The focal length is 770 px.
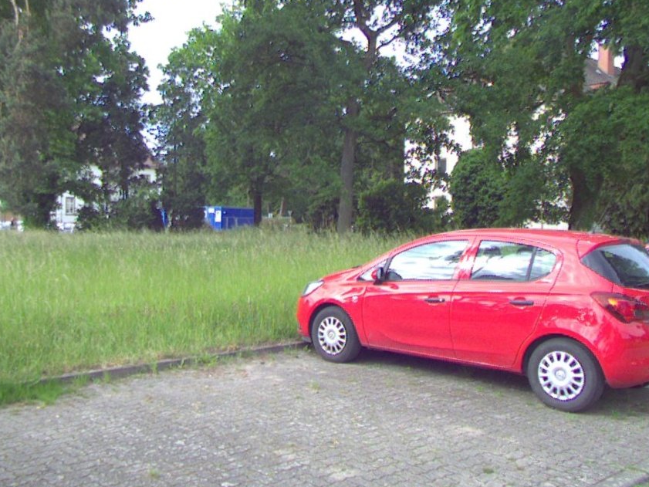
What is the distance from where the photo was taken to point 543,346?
6.95 meters

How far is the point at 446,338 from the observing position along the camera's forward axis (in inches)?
299

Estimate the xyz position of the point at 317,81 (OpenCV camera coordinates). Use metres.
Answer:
(-0.35, -6.68, 33.05)

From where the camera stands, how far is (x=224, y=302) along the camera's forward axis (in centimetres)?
907

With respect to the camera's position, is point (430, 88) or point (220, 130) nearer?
point (430, 88)

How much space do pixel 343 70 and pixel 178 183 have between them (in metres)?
26.9

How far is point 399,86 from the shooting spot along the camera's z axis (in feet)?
100.0

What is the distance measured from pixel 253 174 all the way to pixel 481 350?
45.5 meters

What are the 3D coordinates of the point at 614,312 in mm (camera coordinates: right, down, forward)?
(2319, 538, 6656)

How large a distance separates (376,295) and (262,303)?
1855 millimetres

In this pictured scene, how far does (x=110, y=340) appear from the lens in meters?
7.66

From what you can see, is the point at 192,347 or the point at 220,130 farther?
the point at 220,130

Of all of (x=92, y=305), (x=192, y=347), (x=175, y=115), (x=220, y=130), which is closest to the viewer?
(x=192, y=347)

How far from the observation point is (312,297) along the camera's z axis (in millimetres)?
8697

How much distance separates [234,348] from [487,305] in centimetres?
273

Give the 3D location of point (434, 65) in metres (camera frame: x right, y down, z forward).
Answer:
(4.14, -6.54, 30.13)

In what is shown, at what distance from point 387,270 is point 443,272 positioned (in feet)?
1.83

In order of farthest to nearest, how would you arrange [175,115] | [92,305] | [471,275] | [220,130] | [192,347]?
1. [220,130]
2. [175,115]
3. [92,305]
4. [192,347]
5. [471,275]

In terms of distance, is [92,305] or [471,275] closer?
[471,275]

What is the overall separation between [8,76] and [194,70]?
31.1 metres

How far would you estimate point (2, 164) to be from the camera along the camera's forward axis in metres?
21.3

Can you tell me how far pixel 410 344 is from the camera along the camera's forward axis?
7894mm

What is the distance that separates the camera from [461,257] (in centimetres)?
748
